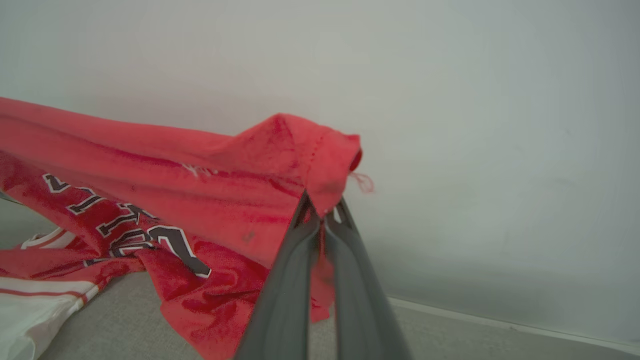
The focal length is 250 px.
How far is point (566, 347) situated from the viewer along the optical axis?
8.93 inches

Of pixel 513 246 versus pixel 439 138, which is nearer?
pixel 439 138

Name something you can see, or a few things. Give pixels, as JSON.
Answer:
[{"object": "garment", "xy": [199, 199]}]

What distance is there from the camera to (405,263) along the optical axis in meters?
0.36

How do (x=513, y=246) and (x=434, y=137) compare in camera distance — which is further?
(x=513, y=246)

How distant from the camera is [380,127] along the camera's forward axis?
8.93 inches

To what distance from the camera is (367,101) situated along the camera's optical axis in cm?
21.4

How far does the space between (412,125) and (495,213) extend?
0.509ft

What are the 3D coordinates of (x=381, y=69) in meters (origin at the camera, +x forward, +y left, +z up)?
(0.195, -0.050, 0.087)

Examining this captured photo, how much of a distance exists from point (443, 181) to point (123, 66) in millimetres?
346

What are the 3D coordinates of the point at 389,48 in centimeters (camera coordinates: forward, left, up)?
(18.5, -5.4, 9.8)

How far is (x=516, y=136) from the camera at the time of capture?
0.678 ft

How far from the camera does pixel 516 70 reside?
177mm

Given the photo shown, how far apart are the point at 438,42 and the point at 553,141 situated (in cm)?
13.6

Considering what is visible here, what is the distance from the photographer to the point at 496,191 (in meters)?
0.25

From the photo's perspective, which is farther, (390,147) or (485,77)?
(390,147)

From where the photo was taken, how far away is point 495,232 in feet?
0.95

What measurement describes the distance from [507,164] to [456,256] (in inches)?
6.29
